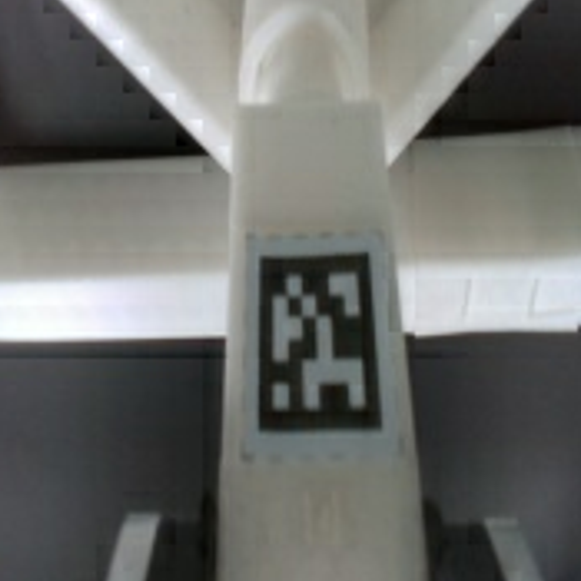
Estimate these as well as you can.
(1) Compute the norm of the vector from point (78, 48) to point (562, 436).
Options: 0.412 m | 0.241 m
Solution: 0.241 m
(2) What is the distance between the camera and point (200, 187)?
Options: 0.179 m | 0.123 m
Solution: 0.179 m
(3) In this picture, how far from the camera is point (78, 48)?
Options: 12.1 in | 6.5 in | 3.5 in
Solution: 6.5 in
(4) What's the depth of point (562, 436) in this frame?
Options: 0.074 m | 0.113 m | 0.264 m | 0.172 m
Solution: 0.264 m
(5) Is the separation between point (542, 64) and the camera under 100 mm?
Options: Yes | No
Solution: No
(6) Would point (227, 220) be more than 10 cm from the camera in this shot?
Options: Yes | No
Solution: Yes
